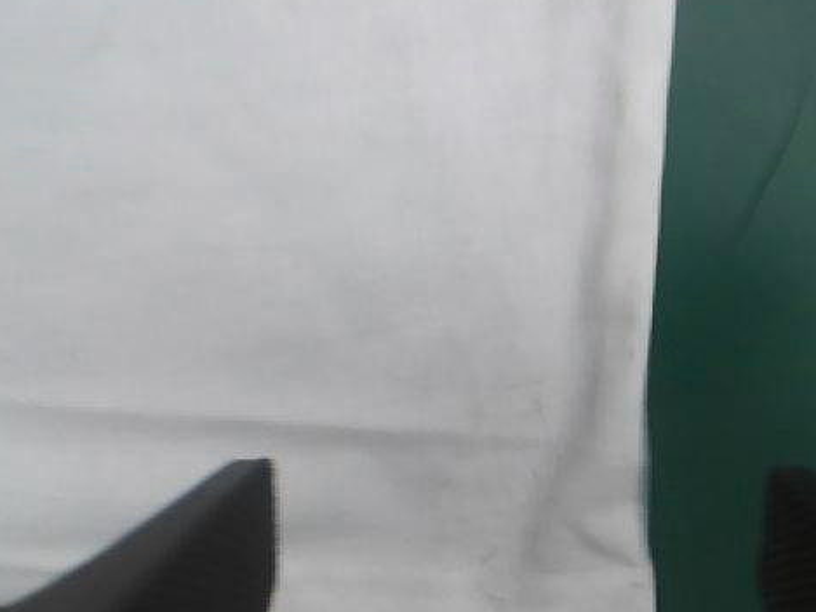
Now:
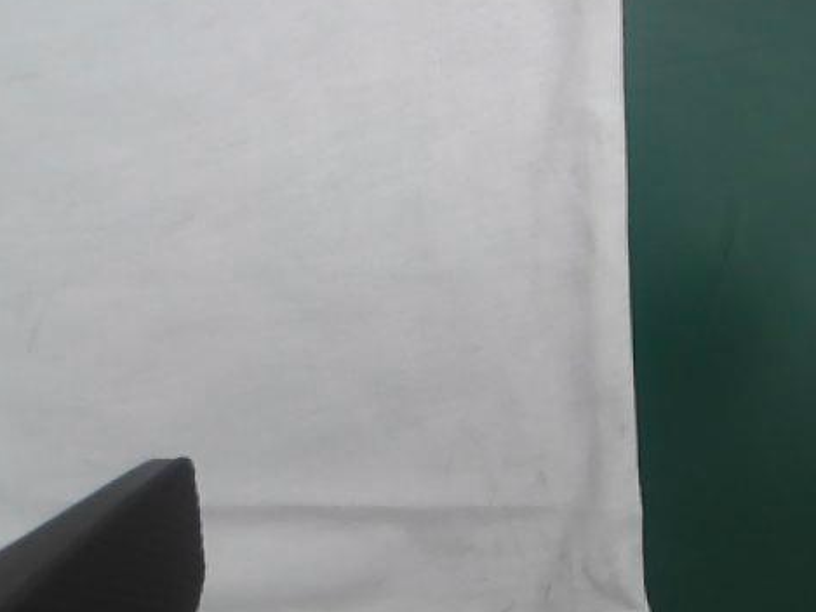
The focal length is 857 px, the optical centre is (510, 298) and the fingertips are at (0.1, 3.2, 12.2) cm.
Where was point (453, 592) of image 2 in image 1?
[426, 532]
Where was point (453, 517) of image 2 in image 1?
[430, 444]
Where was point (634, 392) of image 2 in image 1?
[650, 314]
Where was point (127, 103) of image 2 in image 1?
out of view
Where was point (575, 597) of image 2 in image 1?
[565, 547]
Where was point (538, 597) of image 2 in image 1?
[524, 544]
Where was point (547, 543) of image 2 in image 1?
[539, 482]
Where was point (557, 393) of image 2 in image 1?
[561, 303]
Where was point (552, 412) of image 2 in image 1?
[553, 326]
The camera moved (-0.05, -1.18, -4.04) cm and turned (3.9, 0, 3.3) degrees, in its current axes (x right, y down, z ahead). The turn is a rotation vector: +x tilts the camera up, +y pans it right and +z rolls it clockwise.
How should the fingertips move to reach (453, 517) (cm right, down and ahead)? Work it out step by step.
Same point in image 1: (430, 444)
Lens distortion: small
Corrected for the turn = (430, 444) rotated by (-3.9, 0, -3.3) degrees = (439, 509)
Parallax in x = 439 - 453 = -14 px
Pixels from centre = 439 - 510 = -71 px
Depth = (focal length * move right - pixels from centre * move ahead) / parallax = (857 * (-0.05) - (-71) * (-4.04)) / (-14) = (-42.85 - 286.84) / (-14) = -329.69 / (-14) = 23.5 cm
Right of the camera = (x - centre x) * depth / focal length = (453 - 510) * 23.5 / 857 = -1.6 cm
Down from the camera = (y - centre y) * depth / focal length = (517 - 298) * 23.5 / 857 = 6.0 cm
Offset = (right, down, depth) - fingertips = (-1.6, 6.0, 23.5) - (0.1, 3.2, 12.2) = (-1.7, 2.8, 11.3) cm
Between the fingers? no
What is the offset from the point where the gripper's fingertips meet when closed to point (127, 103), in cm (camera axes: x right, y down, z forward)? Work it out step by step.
Same point in image 1: out of view, so can't triangulate
Estimated depth ≈ 21.5 cm
Right of the camera = (x - centre x) * depth / focal length = (127 - 510) * 21.5 / 857 = -9.6 cm
Down from the camera = (y - centre y) * depth / focal length = (103 - 298) * 21.5 / 857 = -4.9 cm
Offset = (right, down, depth) - fingertips = (-9.6, -4.9, 21.5) - (0.1, 3.2, 12.2) = (-9.7, -8.1, 9.3) cm
Between the fingers? no
